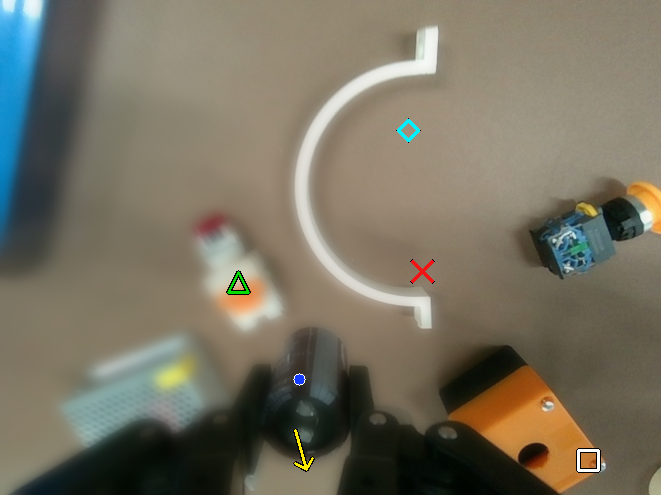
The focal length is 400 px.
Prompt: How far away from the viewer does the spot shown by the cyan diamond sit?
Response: 27.3 cm

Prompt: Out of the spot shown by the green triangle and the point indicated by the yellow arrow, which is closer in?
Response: The spot shown by the green triangle

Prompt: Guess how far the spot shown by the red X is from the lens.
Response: 30.0 cm

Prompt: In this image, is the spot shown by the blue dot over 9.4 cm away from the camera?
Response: Yes

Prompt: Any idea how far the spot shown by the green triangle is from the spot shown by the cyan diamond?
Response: 15.5 cm

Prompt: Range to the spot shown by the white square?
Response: 26.9 cm

